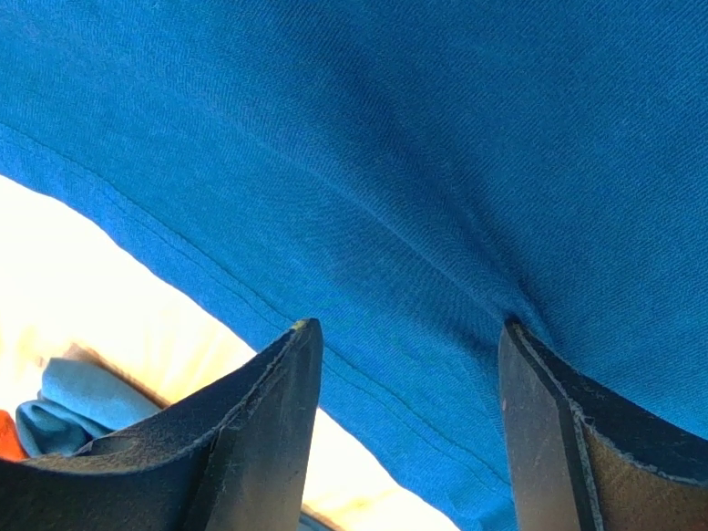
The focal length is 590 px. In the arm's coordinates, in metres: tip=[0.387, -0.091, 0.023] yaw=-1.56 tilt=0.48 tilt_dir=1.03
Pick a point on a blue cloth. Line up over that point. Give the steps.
Blue cloth: pixel (87, 406)
Going straight down, the gripper lands at: (433, 305)
Gap right in the picture ~ -0.145 m
Gap up in the picture ~ -0.088 m
Picture right, in the arm's axes = (cos(yaw), sin(yaw)) = (cos(-1.56), sin(-1.56)) = (0.011, -1.000)
Picture up, in the arm's axes = (-sin(yaw), cos(yaw)) = (1.000, 0.011)
Move = gap right * picture right + gap up * picture up = -0.145 * (0.011, -1.000) + (-0.088) * (1.000, 0.011) = (-0.090, 0.144) m
Goal = tip + move = (0.387, -0.091) + (-0.090, 0.144) = (0.297, 0.053) m
Length of the move = sqrt((-0.090)**2 + 0.144**2) = 0.170 m
Lined up before moving (within 0.02 m)? 0.170 >= 0.02, so no
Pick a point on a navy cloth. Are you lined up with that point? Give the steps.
Navy cloth: pixel (621, 137)
Going straight down, the gripper lands at: (433, 305)
Gap right in the picture ~ 0.038 m
Gap up in the picture ~ 0.056 m
Picture right, in the arm's axes = (cos(yaw), sin(yaw)) = (cos(-1.56), sin(-1.56)) = (0.011, -1.000)
Picture up, in the arm's axes = (-sin(yaw), cos(yaw)) = (1.000, 0.011)
Move = gap right * picture right + gap up * picture up = 0.038 * (0.011, -1.000) + 0.056 * (1.000, 0.011) = (0.056, -0.037) m
Goal = tip + move = (0.387, -0.091) + (0.056, -0.037) = (0.443, -0.128) m
Length of the move = sqrt(0.056**2 + (-0.037)**2) = 0.067 m
Lined up (within 0.02 m)? 0.067 >= 0.02, so no
